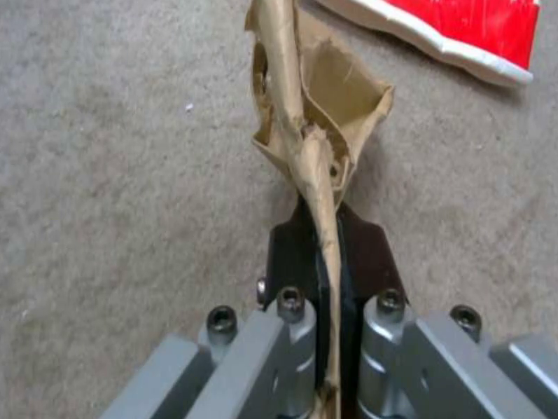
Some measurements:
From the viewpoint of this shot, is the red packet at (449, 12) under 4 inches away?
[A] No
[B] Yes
[A] No
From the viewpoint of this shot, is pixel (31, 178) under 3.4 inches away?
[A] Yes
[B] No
[B] No
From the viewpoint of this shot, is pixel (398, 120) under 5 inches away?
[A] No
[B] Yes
[A] No
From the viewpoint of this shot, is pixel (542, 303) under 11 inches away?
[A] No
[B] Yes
[B] Yes
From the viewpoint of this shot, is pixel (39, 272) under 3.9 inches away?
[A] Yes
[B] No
[B] No
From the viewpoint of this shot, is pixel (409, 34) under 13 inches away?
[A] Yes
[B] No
[A] Yes
